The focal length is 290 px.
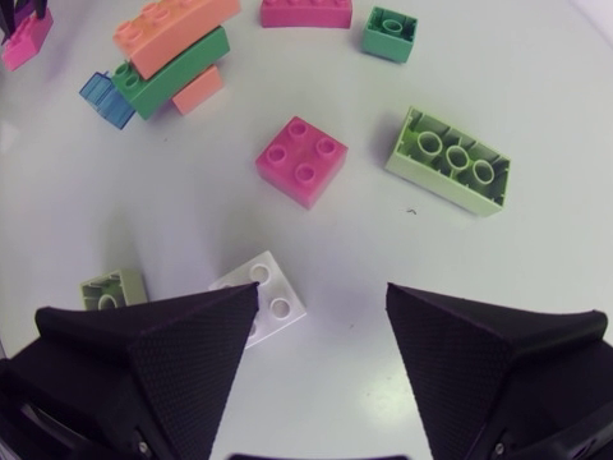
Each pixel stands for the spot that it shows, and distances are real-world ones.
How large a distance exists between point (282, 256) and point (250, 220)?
24 millimetres

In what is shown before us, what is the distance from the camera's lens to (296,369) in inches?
5.06

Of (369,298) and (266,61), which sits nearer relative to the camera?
(369,298)

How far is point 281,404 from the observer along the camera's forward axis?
125 mm

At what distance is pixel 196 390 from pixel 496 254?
15.5 cm

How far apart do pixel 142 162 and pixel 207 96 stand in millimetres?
56

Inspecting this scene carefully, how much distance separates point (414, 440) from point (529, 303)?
0.334ft

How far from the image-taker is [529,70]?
0.164 metres

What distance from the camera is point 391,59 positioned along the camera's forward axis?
0.533 ft

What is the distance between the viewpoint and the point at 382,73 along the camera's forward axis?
160 mm

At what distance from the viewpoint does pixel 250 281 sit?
0.430 feet

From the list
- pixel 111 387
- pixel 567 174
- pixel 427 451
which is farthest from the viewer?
pixel 567 174

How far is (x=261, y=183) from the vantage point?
14.7 centimetres

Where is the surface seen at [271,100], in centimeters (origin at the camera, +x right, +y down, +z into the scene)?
(-2.1, -7.5, 15.7)

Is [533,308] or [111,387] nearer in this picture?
[111,387]

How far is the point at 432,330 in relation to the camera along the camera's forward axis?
73mm

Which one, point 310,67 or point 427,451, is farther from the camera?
point 310,67

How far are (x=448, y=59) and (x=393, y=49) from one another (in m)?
0.050

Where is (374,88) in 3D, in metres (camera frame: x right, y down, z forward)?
(0.040, -0.085, 0.158)

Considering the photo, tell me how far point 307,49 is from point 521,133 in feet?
0.519

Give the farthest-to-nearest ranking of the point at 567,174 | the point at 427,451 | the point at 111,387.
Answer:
1. the point at 567,174
2. the point at 427,451
3. the point at 111,387

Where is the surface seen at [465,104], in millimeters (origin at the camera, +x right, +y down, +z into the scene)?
(102, -81, 156)

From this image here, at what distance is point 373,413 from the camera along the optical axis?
12.3cm
